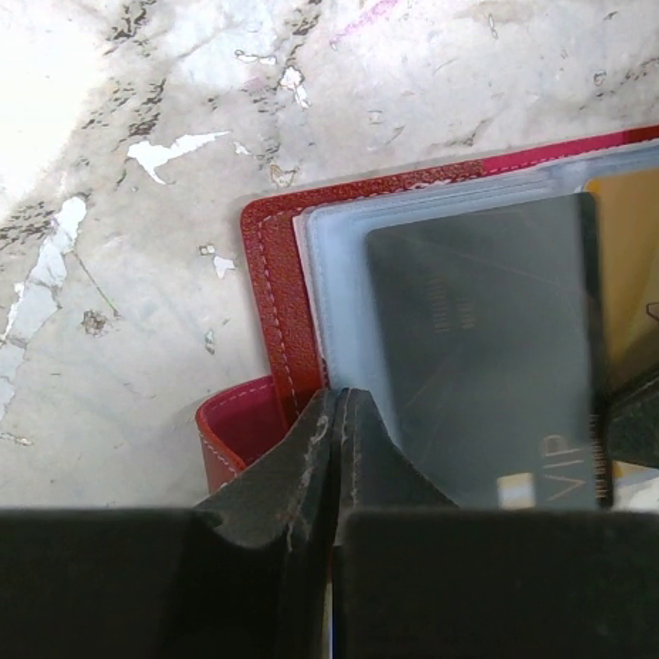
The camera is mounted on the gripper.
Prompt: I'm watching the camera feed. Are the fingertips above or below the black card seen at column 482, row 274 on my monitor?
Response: below

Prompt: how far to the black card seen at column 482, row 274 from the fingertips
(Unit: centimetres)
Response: 4.6 centimetres

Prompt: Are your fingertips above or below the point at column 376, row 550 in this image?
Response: above

